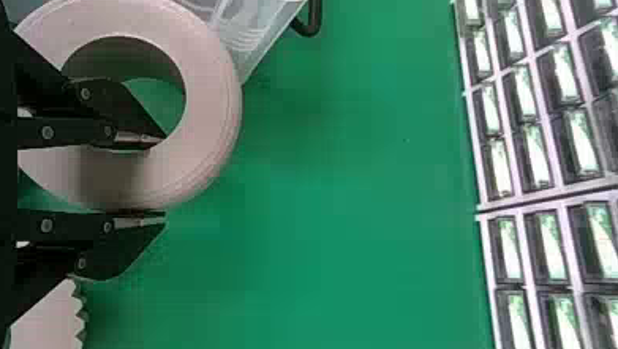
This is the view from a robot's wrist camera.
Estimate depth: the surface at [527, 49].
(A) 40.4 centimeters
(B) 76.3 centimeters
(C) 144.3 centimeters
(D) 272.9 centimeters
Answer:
(A)
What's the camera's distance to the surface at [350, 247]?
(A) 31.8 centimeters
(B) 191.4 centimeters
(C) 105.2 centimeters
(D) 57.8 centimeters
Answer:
(A)
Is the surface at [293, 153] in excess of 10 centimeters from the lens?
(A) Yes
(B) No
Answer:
(A)
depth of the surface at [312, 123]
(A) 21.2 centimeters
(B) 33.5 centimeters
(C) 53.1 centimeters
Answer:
(B)
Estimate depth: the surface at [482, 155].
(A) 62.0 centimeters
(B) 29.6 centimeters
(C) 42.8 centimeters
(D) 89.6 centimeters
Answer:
(C)
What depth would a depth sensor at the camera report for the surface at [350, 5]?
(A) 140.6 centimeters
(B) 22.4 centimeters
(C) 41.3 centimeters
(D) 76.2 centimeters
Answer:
(C)
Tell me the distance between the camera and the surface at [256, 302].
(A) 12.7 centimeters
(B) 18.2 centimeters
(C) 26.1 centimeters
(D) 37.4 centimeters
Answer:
(C)
